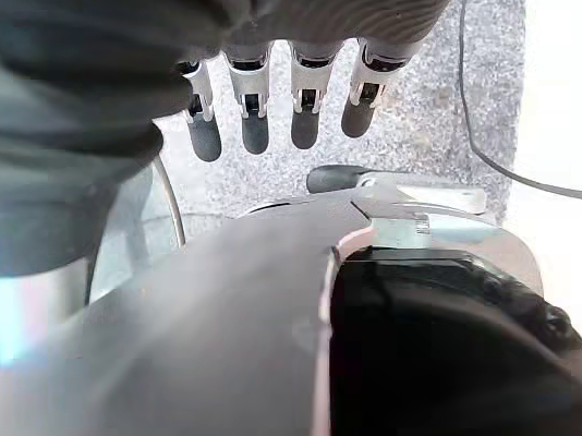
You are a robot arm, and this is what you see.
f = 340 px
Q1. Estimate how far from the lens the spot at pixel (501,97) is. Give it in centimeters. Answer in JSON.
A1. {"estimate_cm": 61.8}

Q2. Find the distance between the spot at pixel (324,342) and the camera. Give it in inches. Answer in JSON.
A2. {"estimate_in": 2.5}

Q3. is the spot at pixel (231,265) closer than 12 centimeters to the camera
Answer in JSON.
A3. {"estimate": true}

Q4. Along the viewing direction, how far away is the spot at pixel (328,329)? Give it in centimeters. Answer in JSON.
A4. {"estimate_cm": 6.8}

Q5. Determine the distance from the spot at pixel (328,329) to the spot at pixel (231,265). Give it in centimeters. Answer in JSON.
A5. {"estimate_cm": 3.3}

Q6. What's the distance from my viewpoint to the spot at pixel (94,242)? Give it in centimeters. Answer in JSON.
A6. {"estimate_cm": 5.7}

